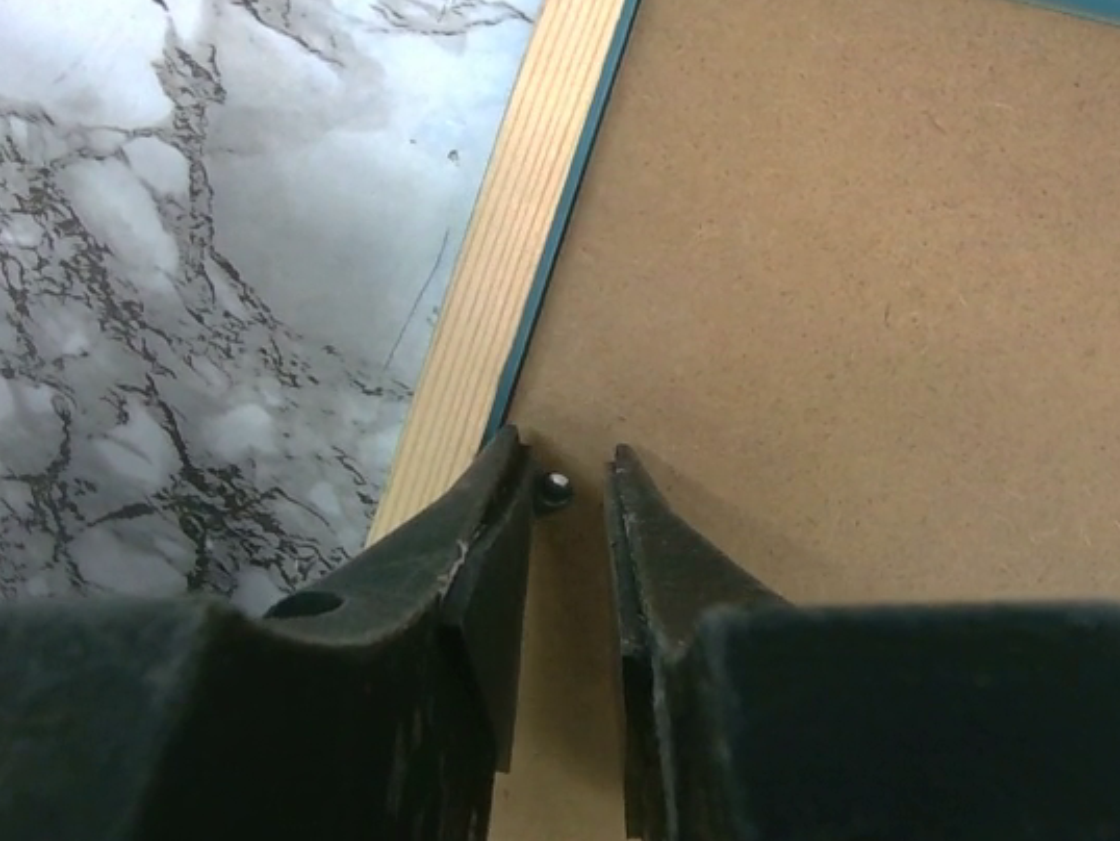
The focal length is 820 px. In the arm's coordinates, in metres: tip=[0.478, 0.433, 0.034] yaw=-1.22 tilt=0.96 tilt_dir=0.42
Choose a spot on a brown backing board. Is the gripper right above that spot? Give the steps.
Brown backing board: pixel (908, 286)
Where the gripper would land: (574, 465)
Offset right in the picture ≈ 0.062 m
Offset up in the picture ≈ 0.032 m
Picture right, in the arm's axes = (cos(yaw), sin(yaw)) = (cos(-1.22), sin(-1.22)) = (0.344, -0.939)
Picture up, in the arm's axes = (-sin(yaw), cos(yaw)) = (0.939, 0.344)
Move = offset right × picture right + offset up × picture up = 0.062 × (0.344, -0.939) + 0.032 × (0.939, 0.344) = (0.051, -0.047) m
Goal = tip + move = (0.478, 0.433) + (0.051, -0.047) = (0.529, 0.386) m
Distance to move = √(0.051² + (-0.047)²) = 0.069 m
Lined up (within 0.02 m)? 0.069 ≥ 0.02, so no
